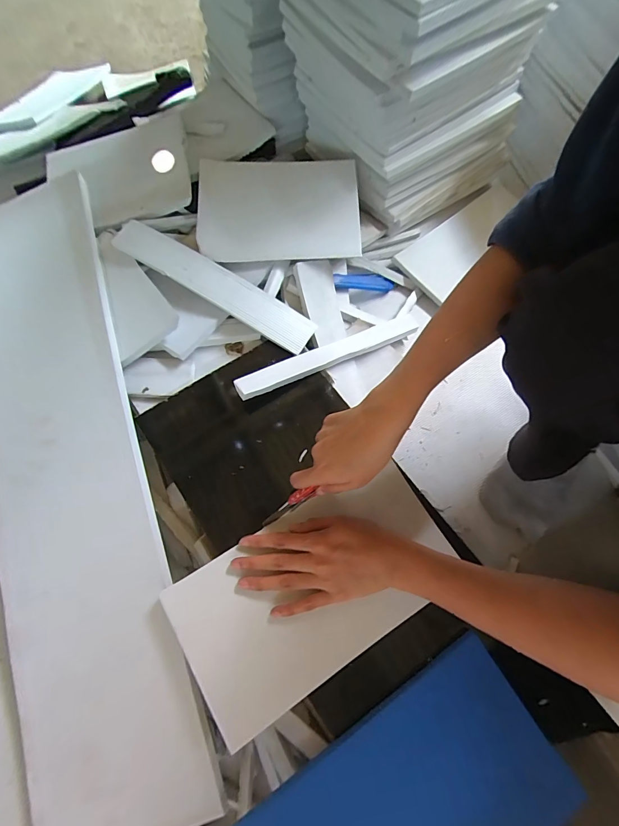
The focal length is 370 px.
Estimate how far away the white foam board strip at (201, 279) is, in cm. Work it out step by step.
Opposite edges: (121, 228), (308, 341)
Real size ~ 29.0 cm
Apparent size = sqrt((308 - 121)**2 + (341 - 228)**2) = 218 px
Distance = focal length * real size / apparent size = 370 * 29.0 / 218 = 49.2 cm
